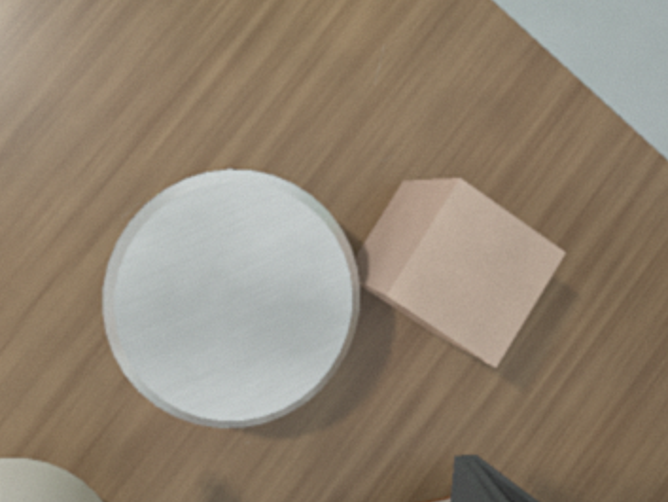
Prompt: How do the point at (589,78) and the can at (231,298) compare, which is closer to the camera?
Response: the can at (231,298)

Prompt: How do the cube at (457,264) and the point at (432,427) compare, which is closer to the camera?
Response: the cube at (457,264)

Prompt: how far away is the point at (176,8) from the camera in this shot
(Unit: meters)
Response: Around 0.19 m.

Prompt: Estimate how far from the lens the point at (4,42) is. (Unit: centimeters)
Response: Roughly 18 cm.

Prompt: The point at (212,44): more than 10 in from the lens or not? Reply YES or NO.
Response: NO.

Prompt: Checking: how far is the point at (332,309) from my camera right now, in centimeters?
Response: It's 18 cm away.

